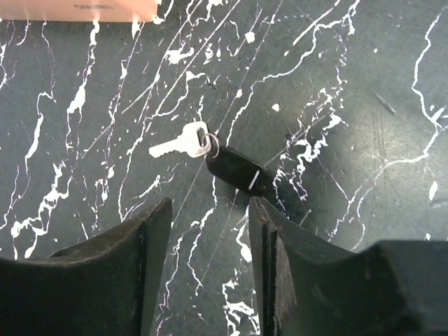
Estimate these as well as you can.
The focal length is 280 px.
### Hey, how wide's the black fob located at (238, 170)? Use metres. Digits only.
0.02

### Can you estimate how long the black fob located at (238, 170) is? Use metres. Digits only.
0.05

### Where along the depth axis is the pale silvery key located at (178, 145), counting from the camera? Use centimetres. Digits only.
21

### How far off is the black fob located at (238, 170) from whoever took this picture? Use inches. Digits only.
7

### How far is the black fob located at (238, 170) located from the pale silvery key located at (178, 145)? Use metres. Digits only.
0.05

